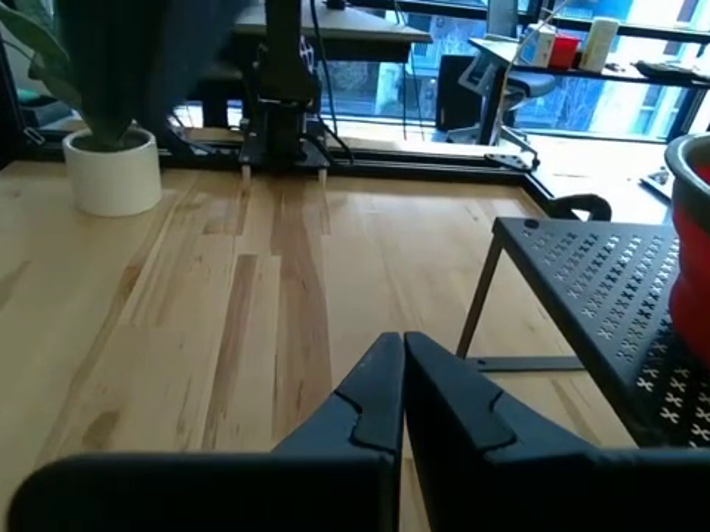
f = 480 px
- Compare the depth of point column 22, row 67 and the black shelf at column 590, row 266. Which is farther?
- Point column 22, row 67.
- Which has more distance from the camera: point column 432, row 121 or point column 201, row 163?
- Point column 432, row 121.
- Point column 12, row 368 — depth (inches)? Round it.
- About 14 in.
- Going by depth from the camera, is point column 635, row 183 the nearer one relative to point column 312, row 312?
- No.
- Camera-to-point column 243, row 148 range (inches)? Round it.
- About 27 in.
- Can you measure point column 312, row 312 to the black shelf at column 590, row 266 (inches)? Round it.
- About 9 in.
